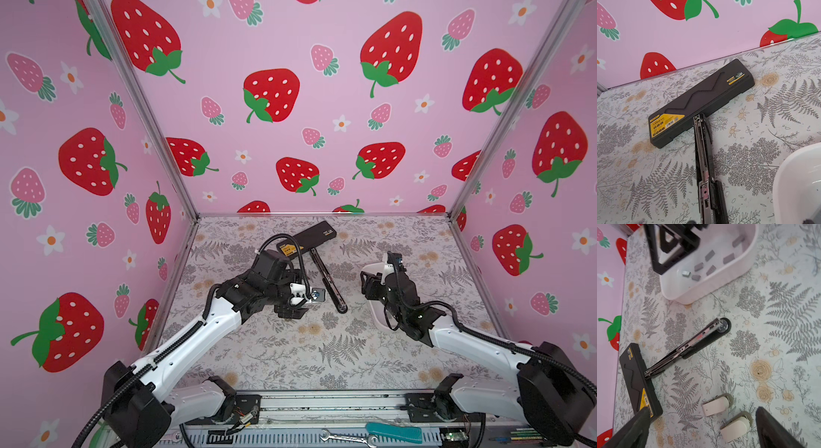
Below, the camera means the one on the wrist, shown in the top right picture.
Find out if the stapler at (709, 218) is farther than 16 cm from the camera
Yes.
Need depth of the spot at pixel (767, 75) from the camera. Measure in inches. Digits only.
15
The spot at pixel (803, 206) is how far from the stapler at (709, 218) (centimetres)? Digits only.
12
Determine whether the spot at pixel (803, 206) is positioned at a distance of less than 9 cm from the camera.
No.
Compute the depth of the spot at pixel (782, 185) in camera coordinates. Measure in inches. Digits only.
7
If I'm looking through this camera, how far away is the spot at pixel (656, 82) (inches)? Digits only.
24
